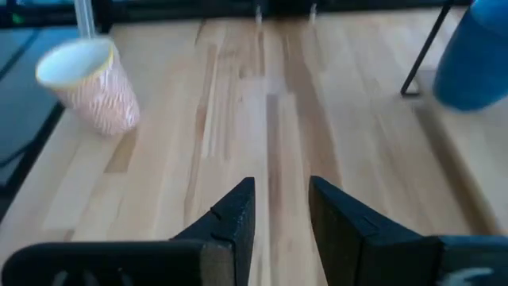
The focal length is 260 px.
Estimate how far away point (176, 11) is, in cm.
52.5
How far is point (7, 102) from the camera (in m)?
0.416
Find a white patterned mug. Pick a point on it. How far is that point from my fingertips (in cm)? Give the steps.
Where the fingertips would meet: at (283, 187), depth ≈ 10.9 cm
White patterned mug: at (87, 83), depth ≈ 28.2 cm
Forward = object depth − fingertip depth = 28.2 − 10.9 = 17.3 cm
Right of the fingertips ≈ -19.9 cm
Down from the fingertips ≈ -8.5 cm
Total distance = √(forward² + right² + down²) = √(17.3² + (-19.9)² + (-8.5)²) = 27.7 cm
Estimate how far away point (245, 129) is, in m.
0.363
